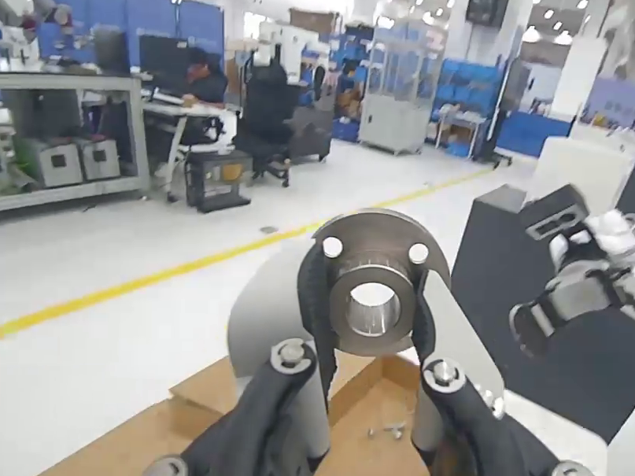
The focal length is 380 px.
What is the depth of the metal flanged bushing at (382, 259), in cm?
13.5
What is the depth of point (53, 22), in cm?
246.0
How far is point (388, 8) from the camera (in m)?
6.646
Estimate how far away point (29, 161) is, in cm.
244.5
